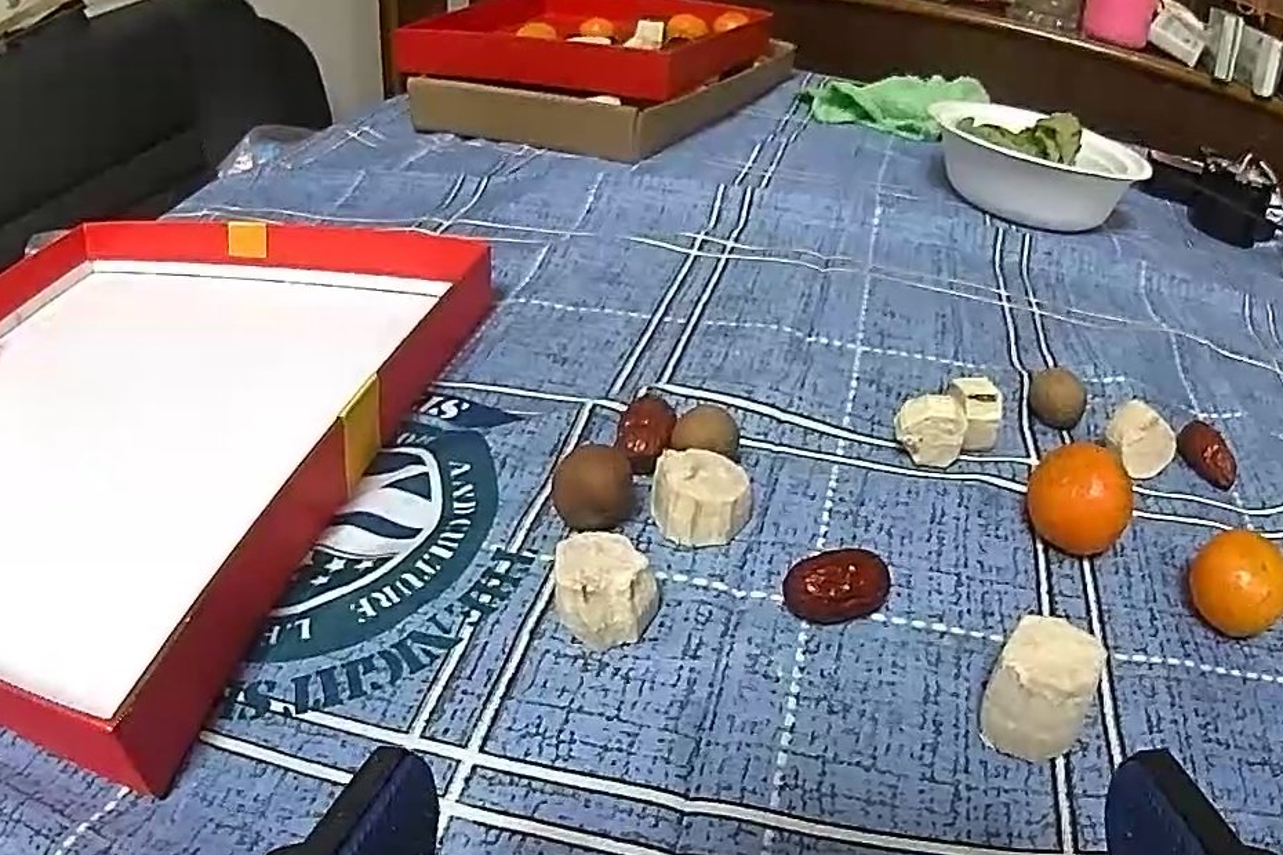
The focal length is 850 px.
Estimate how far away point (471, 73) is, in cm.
53.6
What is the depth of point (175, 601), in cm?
19.9
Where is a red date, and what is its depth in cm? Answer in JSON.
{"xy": [832, 586], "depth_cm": 22.2}
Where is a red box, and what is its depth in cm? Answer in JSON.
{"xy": [457, 287], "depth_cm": 30.8}
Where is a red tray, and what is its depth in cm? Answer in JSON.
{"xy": [464, 44], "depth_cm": 52.2}
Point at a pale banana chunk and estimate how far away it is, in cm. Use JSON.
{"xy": [602, 579], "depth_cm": 21.1}
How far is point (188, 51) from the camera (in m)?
0.94
